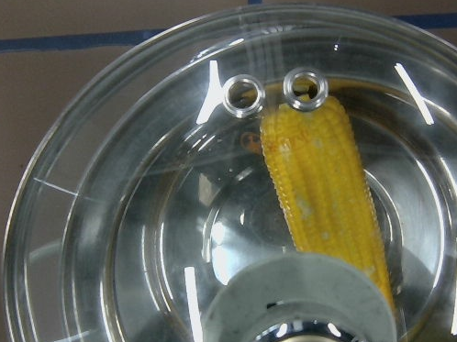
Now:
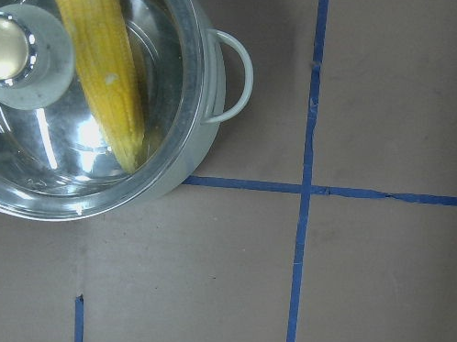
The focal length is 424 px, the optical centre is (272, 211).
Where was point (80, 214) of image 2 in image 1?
out of view
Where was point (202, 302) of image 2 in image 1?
out of view
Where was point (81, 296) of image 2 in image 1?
out of view
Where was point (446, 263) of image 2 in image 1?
out of view
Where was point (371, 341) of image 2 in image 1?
out of view
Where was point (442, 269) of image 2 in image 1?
out of view
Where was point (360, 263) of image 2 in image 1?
out of view
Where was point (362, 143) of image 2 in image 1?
out of view
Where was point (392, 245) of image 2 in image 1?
out of view
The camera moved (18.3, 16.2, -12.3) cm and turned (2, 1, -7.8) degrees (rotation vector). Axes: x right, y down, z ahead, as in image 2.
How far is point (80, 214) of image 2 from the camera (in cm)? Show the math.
In image 1: out of view, so can't triangulate
Depth by eye ≈ 33.1 cm
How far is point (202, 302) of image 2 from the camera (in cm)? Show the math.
In image 1: out of view, so can't triangulate
Depth by eye ≈ 48.4 cm
